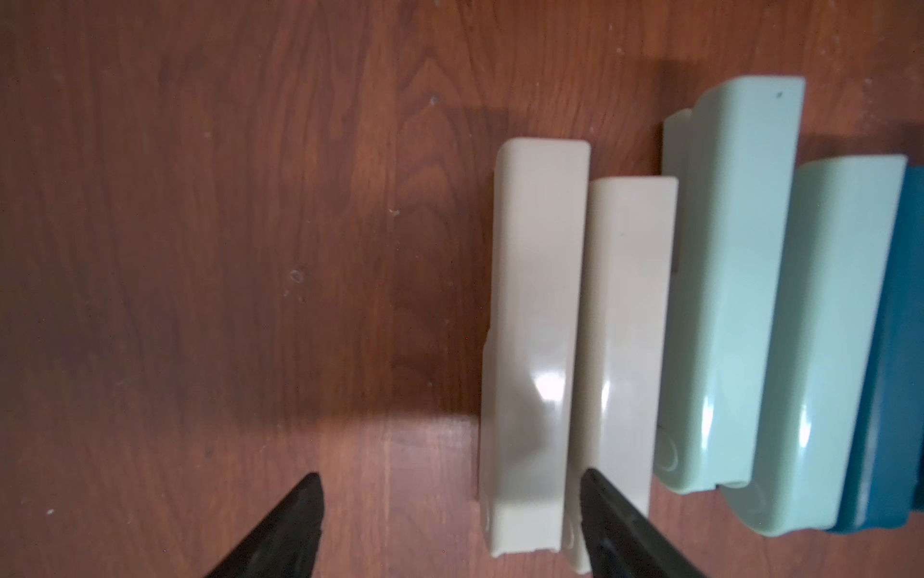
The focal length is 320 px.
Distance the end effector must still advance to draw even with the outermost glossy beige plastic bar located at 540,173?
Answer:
1.6 inches
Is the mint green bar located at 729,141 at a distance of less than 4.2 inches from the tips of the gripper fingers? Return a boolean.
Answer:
false
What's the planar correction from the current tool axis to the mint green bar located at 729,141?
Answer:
right 3.5 inches and up 3.2 inches
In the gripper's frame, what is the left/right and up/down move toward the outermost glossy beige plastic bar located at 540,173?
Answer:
right 1.0 inches and up 2.9 inches
